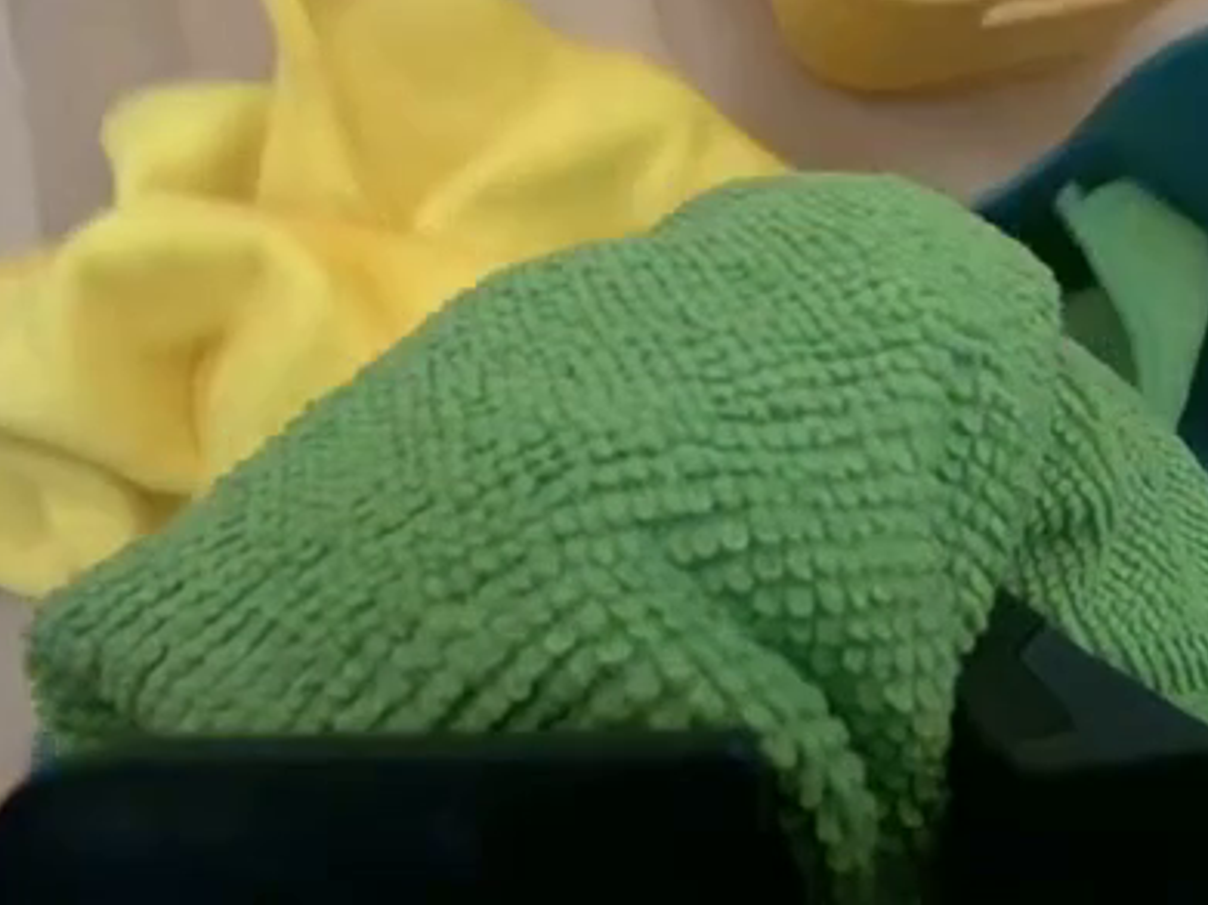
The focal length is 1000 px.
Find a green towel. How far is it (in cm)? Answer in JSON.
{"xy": [671, 501], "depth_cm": 6.7}
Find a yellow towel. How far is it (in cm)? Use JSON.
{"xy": [47, 384], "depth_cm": 21.1}
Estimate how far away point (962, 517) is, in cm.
7.6
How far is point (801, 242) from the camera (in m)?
0.086
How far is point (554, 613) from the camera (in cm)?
6.2
